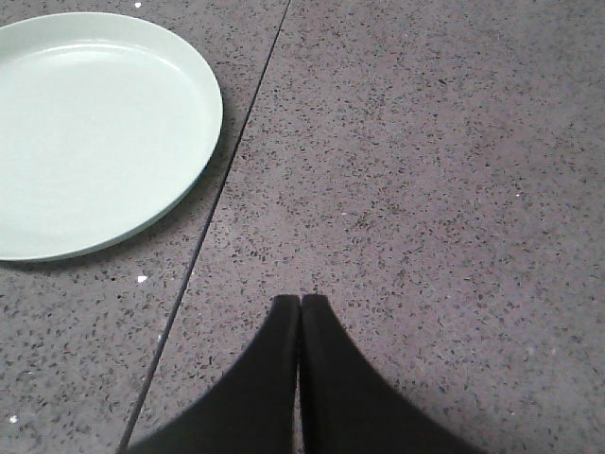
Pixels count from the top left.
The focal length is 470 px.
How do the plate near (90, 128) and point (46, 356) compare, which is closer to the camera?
point (46, 356)
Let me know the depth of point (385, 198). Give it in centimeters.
27.3 cm
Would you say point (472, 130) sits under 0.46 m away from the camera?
yes
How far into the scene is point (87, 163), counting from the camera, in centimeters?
27.4 cm
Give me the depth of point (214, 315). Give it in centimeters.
23.0 cm
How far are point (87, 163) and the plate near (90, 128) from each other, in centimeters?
2.7 cm
